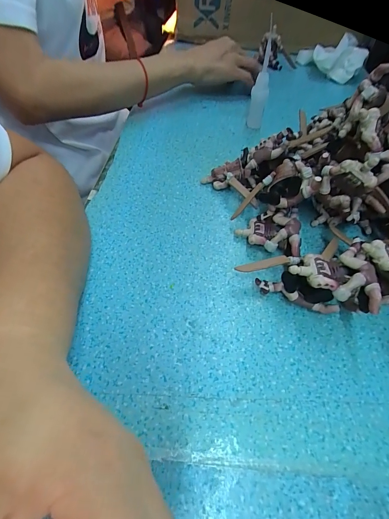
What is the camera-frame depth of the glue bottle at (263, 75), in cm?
36.2
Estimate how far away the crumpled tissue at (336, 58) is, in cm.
50.6
